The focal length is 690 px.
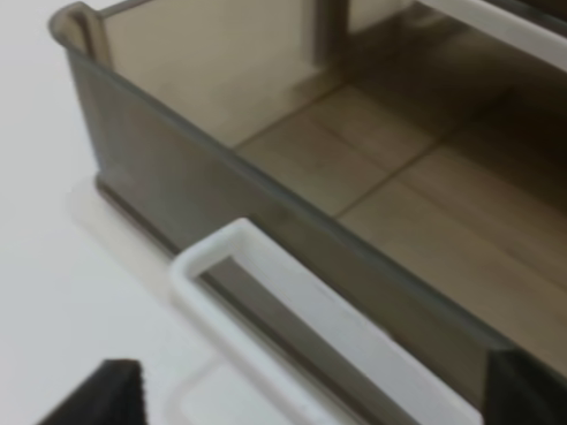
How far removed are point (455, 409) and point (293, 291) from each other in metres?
0.064

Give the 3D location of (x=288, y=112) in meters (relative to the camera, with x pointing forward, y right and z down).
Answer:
(0.382, 0.003, -0.055)

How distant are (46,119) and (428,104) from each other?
20.8 centimetres

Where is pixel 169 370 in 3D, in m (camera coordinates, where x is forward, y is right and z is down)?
(0.266, -0.043, 0.060)

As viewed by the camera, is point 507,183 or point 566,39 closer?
point 566,39

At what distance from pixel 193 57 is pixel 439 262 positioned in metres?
0.146

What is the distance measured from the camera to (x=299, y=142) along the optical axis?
365 mm

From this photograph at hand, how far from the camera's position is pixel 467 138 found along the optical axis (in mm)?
368

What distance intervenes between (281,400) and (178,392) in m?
0.078

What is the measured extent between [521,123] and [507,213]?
7.2 cm

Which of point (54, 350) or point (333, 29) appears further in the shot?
point (333, 29)

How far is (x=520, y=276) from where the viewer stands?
11.84 inches

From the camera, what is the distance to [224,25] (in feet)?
1.070

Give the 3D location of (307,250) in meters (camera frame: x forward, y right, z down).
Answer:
(0.214, 0.007, 0.012)

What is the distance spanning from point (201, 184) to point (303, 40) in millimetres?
156

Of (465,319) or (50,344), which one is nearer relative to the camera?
(465,319)

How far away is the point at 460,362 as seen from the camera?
0.613ft

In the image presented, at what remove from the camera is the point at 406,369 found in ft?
0.672

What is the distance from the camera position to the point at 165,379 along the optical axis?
263 mm

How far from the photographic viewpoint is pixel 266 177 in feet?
0.700

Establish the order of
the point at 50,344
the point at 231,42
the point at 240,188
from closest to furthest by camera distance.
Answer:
1. the point at 240,188
2. the point at 50,344
3. the point at 231,42

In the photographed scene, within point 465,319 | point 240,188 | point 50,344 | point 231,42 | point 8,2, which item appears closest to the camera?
point 465,319

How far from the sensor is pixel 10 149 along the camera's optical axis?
0.354 meters
